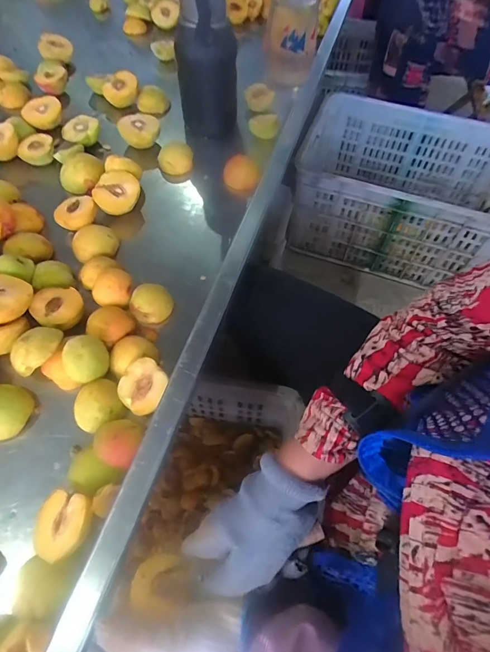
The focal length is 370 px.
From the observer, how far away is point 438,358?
28.3cm

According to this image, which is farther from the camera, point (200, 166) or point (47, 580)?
point (200, 166)

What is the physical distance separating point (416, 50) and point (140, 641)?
941 mm

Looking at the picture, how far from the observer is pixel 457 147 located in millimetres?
818

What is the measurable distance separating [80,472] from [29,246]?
1.045 ft

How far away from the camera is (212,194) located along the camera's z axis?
2.002ft

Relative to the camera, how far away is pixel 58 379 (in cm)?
42.5

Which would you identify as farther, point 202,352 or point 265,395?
point 265,395

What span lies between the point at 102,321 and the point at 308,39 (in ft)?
2.142

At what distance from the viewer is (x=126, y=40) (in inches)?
33.87

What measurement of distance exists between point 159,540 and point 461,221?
797 mm

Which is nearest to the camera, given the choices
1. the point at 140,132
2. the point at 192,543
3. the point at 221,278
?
the point at 192,543

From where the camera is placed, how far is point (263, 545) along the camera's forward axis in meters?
0.284

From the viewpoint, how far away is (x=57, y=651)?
28.7 cm

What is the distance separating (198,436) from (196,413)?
0.141 feet

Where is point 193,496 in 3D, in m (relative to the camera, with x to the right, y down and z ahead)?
(-0.087, 0.289, 0.634)

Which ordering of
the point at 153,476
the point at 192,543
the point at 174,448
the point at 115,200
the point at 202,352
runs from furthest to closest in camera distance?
the point at 174,448, the point at 115,200, the point at 202,352, the point at 153,476, the point at 192,543

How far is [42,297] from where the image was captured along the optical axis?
45.8cm

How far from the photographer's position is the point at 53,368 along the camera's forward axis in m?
0.423

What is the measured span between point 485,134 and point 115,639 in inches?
39.33

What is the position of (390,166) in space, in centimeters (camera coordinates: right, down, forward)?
(36.1, -39.6, 92.8)

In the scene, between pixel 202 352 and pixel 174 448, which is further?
pixel 174 448

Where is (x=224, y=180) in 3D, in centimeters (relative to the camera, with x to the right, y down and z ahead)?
(-3.5, -24.4, 62.8)
